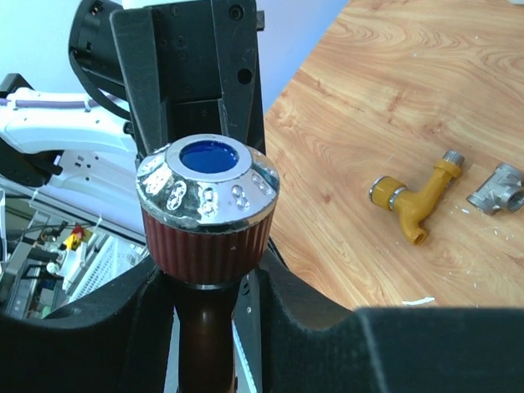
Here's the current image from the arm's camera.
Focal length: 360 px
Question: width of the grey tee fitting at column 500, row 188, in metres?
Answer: 0.04 m.

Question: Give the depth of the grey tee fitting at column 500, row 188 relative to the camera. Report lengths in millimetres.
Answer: 332 mm.

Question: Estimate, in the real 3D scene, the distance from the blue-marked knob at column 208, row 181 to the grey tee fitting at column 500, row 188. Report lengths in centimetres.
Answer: 36 cm.

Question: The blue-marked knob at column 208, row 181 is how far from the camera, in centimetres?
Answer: 8 cm.

